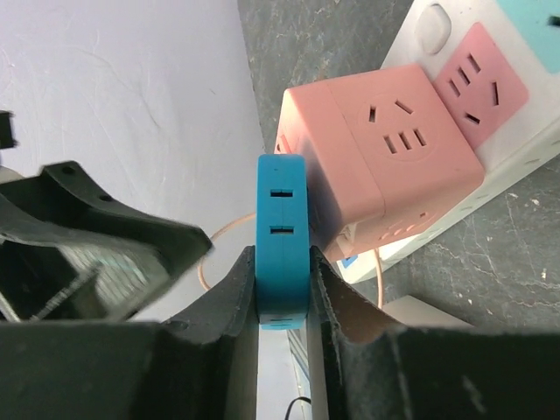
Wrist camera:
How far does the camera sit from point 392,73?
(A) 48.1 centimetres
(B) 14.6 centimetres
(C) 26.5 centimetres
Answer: B
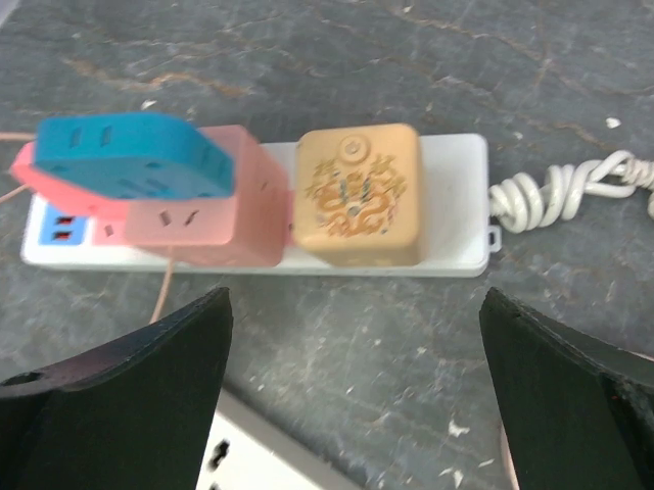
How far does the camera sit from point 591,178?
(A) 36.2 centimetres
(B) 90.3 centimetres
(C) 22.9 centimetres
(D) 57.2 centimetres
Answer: C
